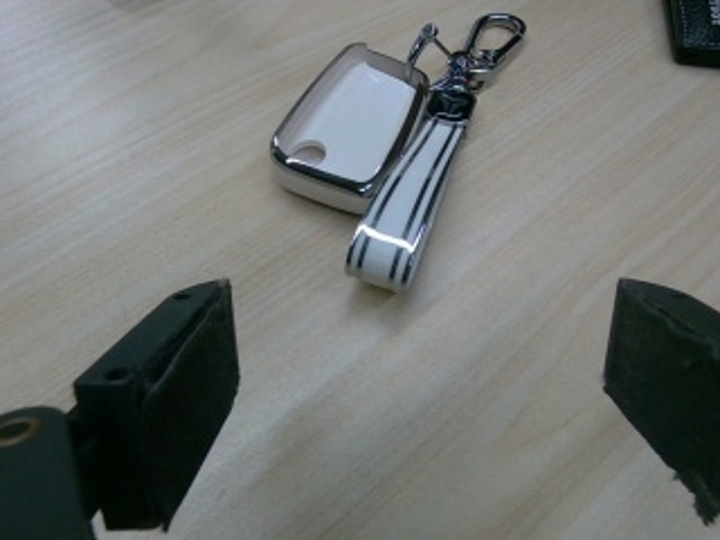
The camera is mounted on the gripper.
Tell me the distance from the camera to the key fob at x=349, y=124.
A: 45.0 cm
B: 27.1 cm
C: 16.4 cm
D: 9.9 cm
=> C
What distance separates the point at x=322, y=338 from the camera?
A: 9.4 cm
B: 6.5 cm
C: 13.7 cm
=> C
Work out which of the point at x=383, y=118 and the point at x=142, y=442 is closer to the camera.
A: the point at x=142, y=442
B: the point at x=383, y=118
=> A
